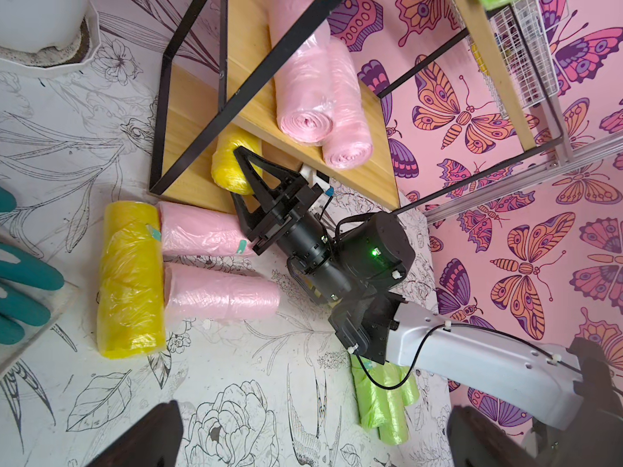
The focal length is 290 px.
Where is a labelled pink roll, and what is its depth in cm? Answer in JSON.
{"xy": [199, 231], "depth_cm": 33.7}
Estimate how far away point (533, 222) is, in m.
0.845
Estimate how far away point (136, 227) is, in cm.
28.5
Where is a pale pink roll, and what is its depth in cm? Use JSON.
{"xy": [346, 147], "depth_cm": 30.0}
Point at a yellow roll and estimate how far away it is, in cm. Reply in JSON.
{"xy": [129, 319], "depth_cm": 25.9}
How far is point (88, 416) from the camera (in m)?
0.258
